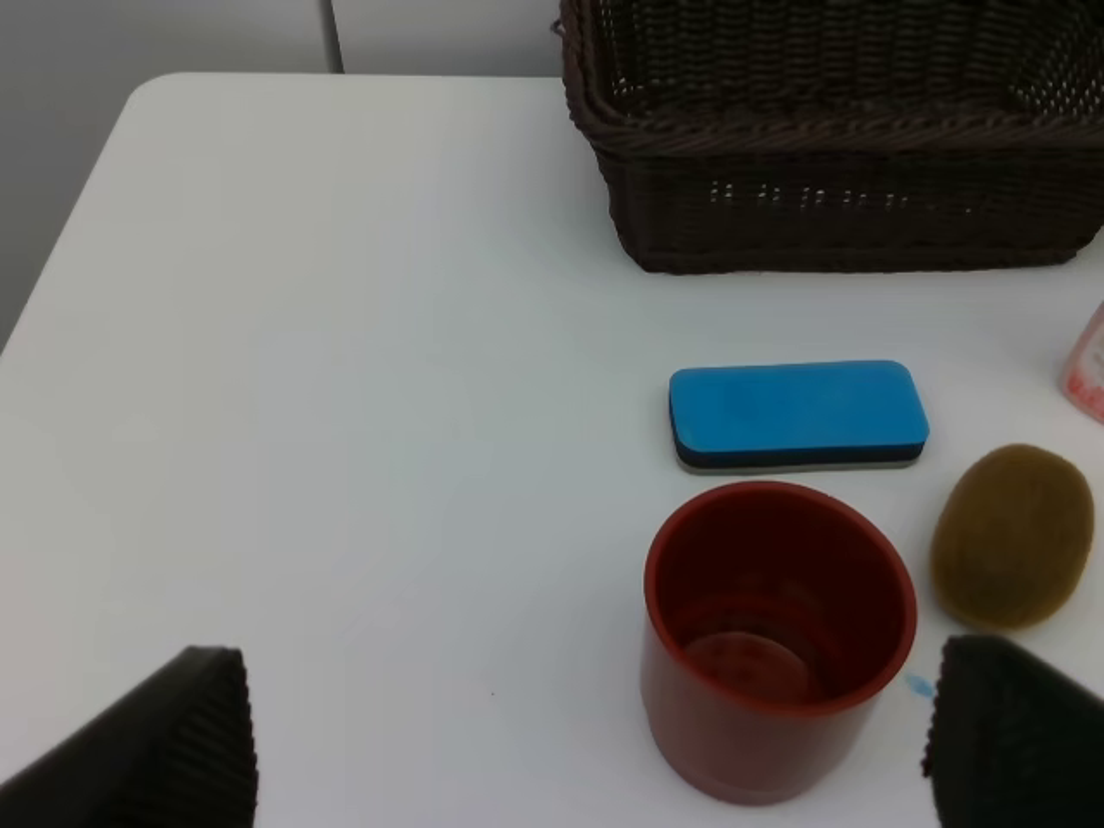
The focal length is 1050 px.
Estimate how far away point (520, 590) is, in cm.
43.7
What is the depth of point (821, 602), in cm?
39.1
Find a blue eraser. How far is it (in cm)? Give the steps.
Pixel: (818, 413)
Endpoints: (672, 420), (922, 410)
Size in the image = sqrt((922 - 672)^2 + (420 - 410)^2) = 250 px
Actual size ≈ 11.4 cm
Distance from the camera = focal length * actual size / size in the image = 1050 * 11.4 / 250 = 47.9 cm
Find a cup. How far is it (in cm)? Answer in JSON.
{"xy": [780, 599], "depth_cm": 40.3}
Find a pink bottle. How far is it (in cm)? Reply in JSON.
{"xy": [1082, 378], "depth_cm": 49.9}
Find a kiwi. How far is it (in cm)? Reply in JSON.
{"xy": [1013, 533], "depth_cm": 40.2}
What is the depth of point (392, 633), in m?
0.42
